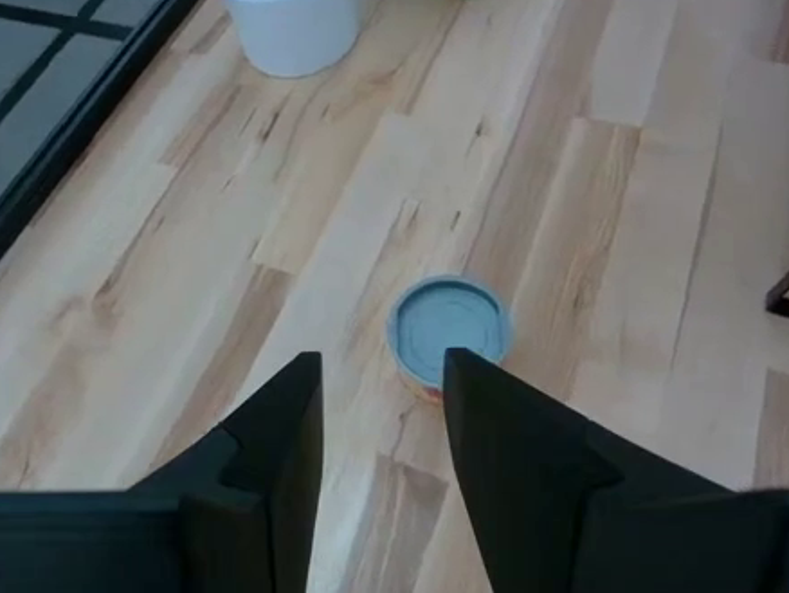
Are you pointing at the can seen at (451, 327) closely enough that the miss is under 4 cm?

no

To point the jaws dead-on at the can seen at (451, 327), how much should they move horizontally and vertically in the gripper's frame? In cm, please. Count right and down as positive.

[5.6, 7.9]

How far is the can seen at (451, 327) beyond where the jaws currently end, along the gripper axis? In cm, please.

19.0

